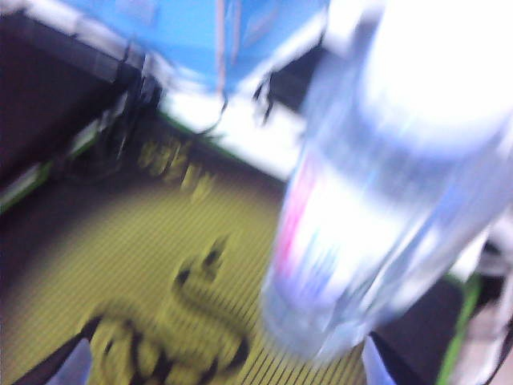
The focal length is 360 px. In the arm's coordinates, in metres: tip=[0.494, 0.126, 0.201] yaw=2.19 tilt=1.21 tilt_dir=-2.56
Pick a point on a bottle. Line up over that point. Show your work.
Bottle: at (403, 172)
Going straight down, the gripper lands: below the picture
Offset right in the picture ≈ 0.036 m
Offset up in the picture ≈ 0.025 m
Picture right, in the arm's axes = (cos(yaw), sin(yaw)) = (cos(2.19), sin(2.19)) = (-0.580, 0.814)
Picture up, in the arm's axes = (-sin(yaw), cos(yaw)) = (-0.814, -0.580)
Move = offset right · picture right + offset up · picture up = 0.036 · (-0.580, 0.814) + 0.025 · (-0.814, -0.580) = (-0.041, 0.015) m
Goal = tip + move = (0.494, 0.126) + (-0.041, 0.015) = (0.453, 0.141) m
Length of the move = √((-0.041)² + 0.015²) = 0.044 m
Lined up to begin with (within 0.02 m)? 0.044 ≥ 0.02, so no
